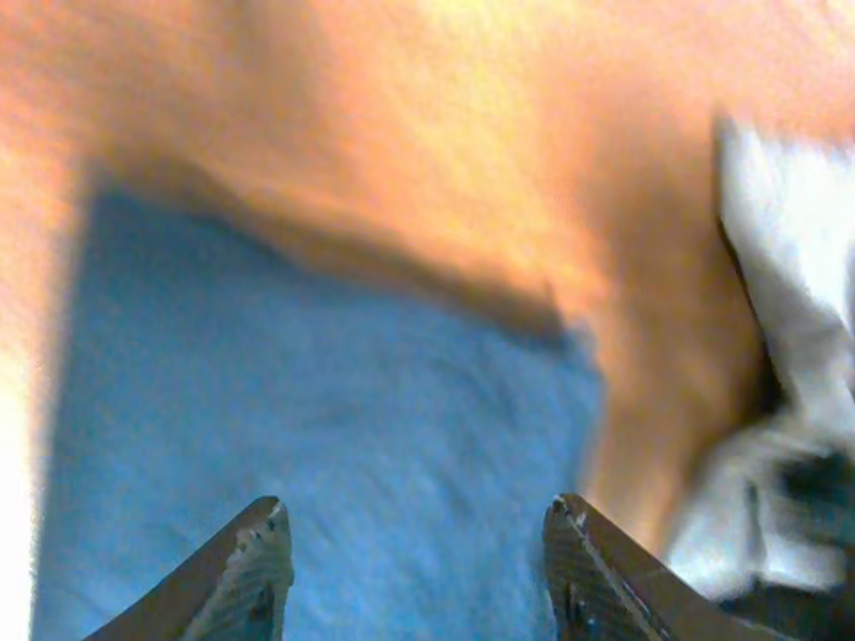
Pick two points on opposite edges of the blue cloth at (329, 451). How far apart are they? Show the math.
Actual span ≈ 27.0 cm
Edges: (58, 412), (574, 487)
Span in pixels = √((574 - 58)² + (487 - 412)²) = 521 px
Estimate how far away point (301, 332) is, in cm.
27.2
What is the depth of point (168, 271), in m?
0.246
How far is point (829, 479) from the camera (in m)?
0.249
